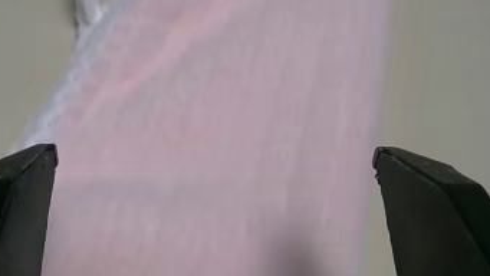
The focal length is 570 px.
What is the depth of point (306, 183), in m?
0.186
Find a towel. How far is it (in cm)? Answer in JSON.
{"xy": [209, 117], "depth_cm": 20.0}
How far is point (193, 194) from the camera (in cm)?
18.1
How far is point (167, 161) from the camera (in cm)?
18.8
